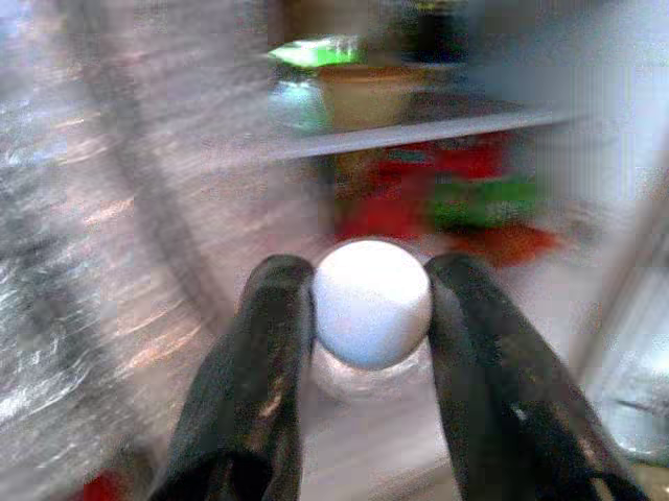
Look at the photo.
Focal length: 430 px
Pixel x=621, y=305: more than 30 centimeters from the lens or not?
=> yes
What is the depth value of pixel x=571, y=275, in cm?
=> The camera is 54.8 centimeters from pixel x=571, y=275.
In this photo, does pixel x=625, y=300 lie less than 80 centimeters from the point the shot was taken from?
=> yes
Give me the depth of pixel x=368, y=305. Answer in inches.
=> It's 3.5 inches away.
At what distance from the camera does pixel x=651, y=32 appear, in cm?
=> That's 41.9 centimeters.
